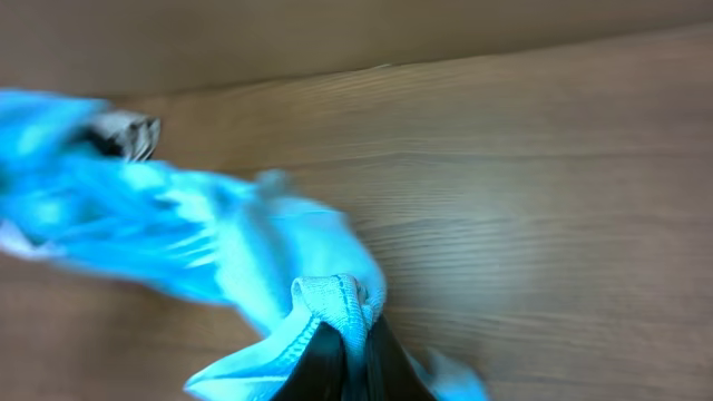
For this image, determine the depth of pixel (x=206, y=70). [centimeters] ~63 centimeters
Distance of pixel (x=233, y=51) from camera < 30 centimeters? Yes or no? no
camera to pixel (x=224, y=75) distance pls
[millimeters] ~641 millimeters
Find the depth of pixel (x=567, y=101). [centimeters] ~50 centimeters
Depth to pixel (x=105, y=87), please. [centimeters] ~69 centimeters
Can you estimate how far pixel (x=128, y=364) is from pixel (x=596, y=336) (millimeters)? ~660 millimeters
